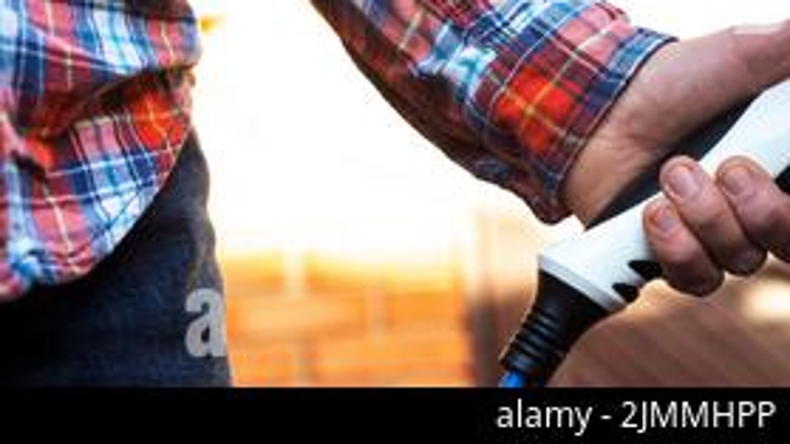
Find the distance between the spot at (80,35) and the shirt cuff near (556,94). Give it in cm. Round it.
26
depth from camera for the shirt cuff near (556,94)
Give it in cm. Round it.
183
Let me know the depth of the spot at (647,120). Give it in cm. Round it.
181
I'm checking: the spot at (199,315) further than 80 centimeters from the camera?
Yes.
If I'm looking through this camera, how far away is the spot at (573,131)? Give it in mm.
1822
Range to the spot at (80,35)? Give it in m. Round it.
1.67
